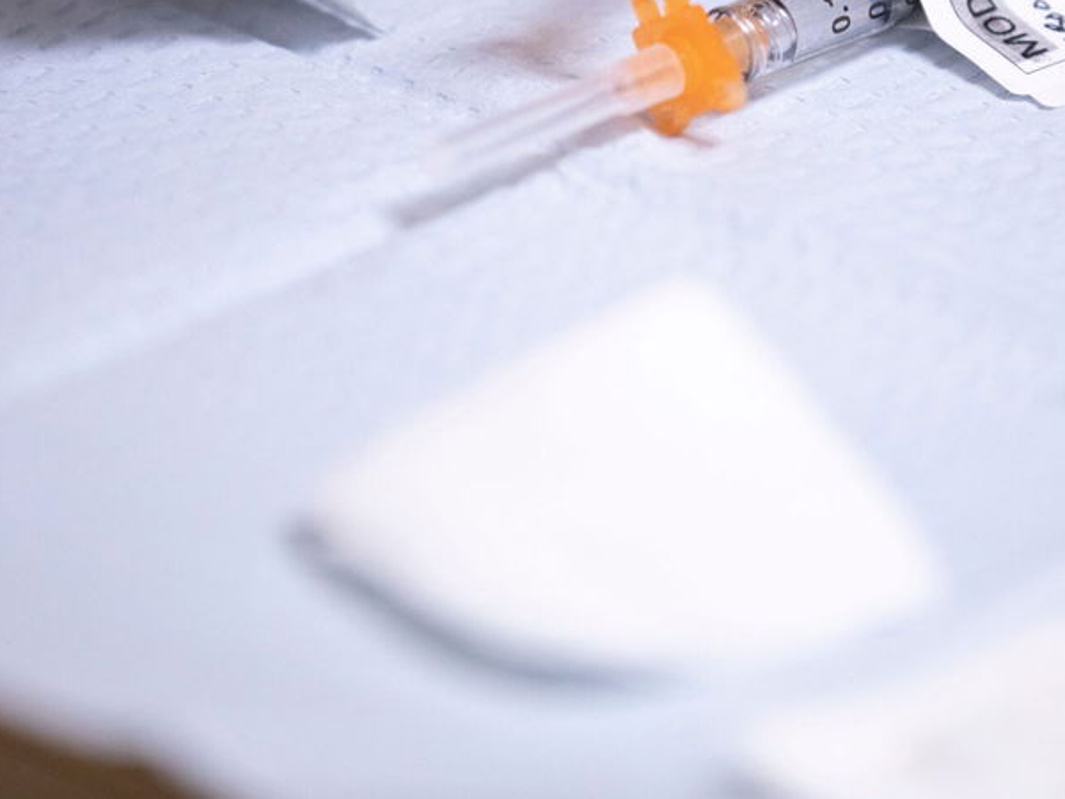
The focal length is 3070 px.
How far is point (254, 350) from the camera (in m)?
0.313
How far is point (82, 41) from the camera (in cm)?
36.5
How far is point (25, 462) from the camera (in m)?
0.301
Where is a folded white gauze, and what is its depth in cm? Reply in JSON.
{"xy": [627, 503], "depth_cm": 28.6}
